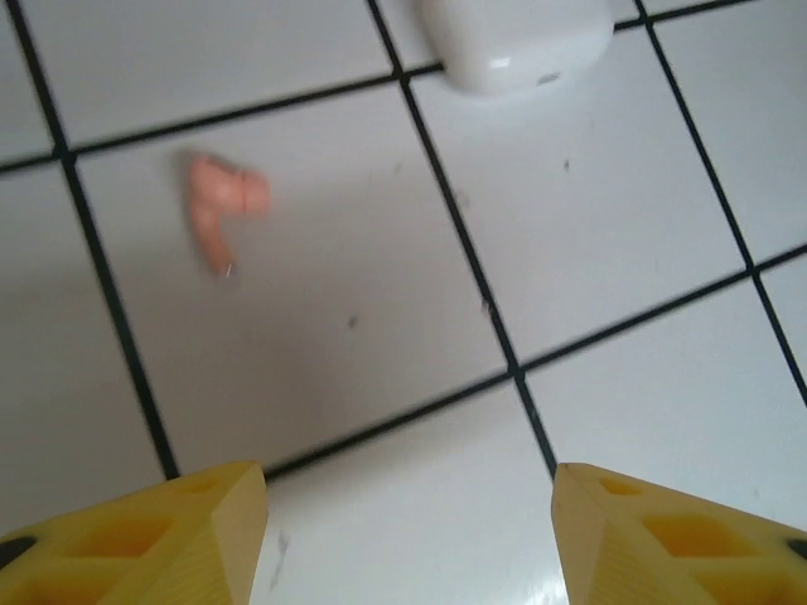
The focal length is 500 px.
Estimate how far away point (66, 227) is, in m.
0.13
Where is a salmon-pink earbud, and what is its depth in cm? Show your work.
Location: (222, 209)
Opposite edges: (205, 257), (235, 168)
Apparent size = sqrt((235 - 205)^2 + (257 - 168)^2) = 94 px
Physical size ≈ 2.6 cm
Distance from the camera = focal length * physical size / apparent size = 500 * 2.6 / 94 = 13.8 cm
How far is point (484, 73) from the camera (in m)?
0.15
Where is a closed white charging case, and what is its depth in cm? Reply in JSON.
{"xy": [517, 46], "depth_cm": 15.0}
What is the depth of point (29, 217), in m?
0.13
